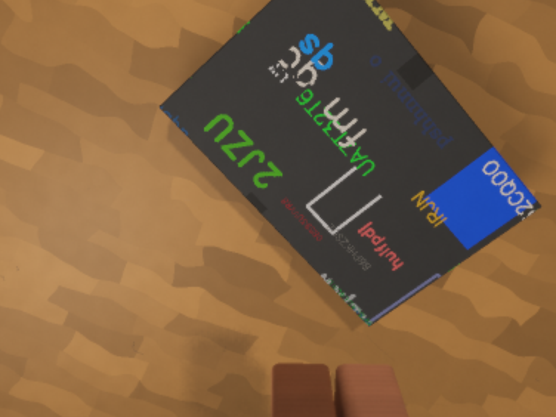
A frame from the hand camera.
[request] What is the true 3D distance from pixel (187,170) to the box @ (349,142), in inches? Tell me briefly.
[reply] The box @ (349,142) lies at a distance from pixel (187,170) of about 4.2 in.
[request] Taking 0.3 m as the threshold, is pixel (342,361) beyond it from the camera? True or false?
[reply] true
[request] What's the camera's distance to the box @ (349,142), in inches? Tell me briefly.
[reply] In this image, the depth of the box @ (349,142) is roughly 10.7 in.
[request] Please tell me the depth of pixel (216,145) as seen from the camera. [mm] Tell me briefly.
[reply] Pixel (216,145) has a depth from the camera of 275 mm.
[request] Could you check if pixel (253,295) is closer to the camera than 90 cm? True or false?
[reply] true
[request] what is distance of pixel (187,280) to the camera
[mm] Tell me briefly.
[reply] From the viewpoint of this photo, pixel (187,280) is 352 mm away.
